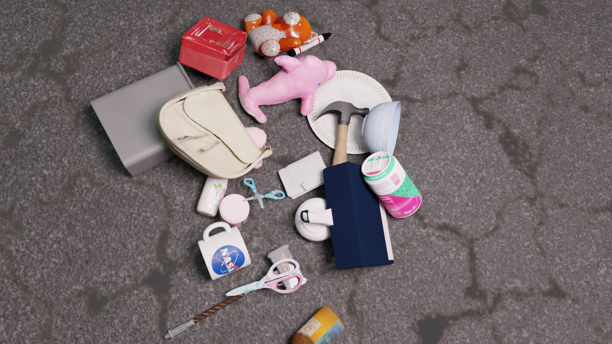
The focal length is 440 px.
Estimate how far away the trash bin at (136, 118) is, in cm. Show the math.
Edges: (104, 131), (194, 86)
Actual span parallel to the image plane: about 23.6 cm
Span in pixels = sqrt((194 - 104)^2 + (131 - 86)^2) = 101 px
Depth = focal length * actual span / span in pixels = 440 * 23.6 / 101 = 102.8 cm
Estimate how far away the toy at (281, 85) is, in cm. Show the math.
Edges: (238, 90), (335, 73)
Actual span parallel to the image plane: about 25.0 cm
Span in pixels = sqrt((335 - 238)^2 + (90 - 73)^2) = 98 px
Depth = focal length * actual span / span in pixels = 440 * 25.0 / 98 = 112.2 cm
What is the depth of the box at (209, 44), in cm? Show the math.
Edges: (182, 35), (242, 59)
Actual span parallel to the image plane: about 16.0 cm
Span in pixels = sqrt((242 - 182)^2 + (59 - 35)^2) = 65 px
Depth = focal length * actual span / span in pixels = 440 * 16.0 / 65 = 108.3 cm
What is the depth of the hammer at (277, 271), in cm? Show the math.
Edges: (165, 336), (298, 264)
Actual span parallel to the image plane: about 33.5 cm
Span in pixels = sqrt((298 - 165)^2 + (336 - 264)^2) = 151 px
Depth = focal length * actual span / span in pixels = 440 * 33.5 / 151 = 97.6 cm
